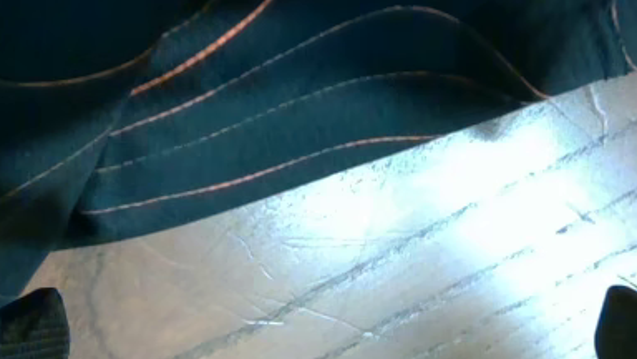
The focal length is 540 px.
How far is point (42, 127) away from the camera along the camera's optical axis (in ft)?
0.285

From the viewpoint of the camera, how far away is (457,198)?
0.408ft

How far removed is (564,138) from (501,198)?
0.019 metres

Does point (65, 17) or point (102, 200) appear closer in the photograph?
point (65, 17)

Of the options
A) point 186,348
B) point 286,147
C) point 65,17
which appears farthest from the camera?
point 186,348

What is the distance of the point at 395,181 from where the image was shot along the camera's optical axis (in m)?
0.121

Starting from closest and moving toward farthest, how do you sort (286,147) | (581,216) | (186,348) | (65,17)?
(65,17), (286,147), (581,216), (186,348)

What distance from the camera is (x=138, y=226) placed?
113 mm

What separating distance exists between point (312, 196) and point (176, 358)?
6.5cm

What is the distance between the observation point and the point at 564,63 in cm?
9.2

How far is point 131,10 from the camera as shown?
0.259ft

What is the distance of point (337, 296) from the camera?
14.1 centimetres

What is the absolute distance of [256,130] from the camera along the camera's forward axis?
0.102 m

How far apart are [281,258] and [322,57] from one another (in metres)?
0.058

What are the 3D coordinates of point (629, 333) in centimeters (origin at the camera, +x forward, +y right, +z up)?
(8.6, 4.9, -2.4)

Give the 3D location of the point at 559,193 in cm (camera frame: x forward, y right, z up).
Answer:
(12.4, 5.6, -0.3)

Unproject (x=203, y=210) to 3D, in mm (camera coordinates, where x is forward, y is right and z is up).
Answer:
(113, -24, -6)

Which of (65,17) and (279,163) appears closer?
(65,17)

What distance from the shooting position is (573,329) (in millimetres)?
150

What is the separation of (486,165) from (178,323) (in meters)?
0.088

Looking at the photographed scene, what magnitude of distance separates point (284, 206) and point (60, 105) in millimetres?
54

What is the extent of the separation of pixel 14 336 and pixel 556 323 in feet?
0.424
